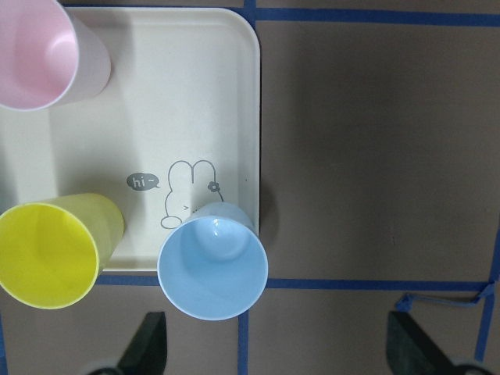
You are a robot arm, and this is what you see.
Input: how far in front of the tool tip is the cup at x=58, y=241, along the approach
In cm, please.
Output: 14.5
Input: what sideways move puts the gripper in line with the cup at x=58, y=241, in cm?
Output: 17.7 to the left
